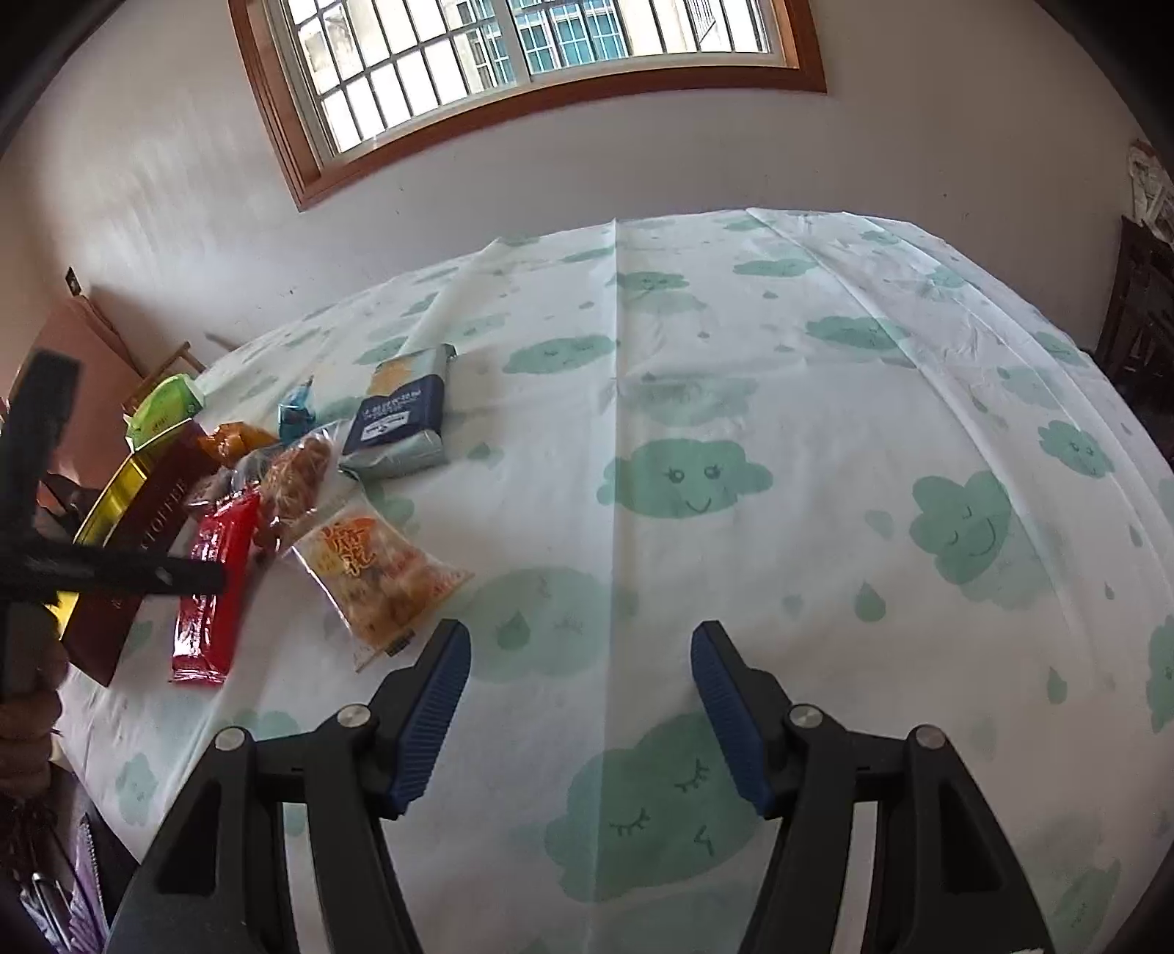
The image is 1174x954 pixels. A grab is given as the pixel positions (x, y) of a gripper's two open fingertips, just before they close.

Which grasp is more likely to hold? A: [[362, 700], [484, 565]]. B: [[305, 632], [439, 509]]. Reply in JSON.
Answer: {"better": "B", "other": "slips"}

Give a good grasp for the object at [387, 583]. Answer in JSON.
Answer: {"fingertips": [[320, 622], [422, 522]]}

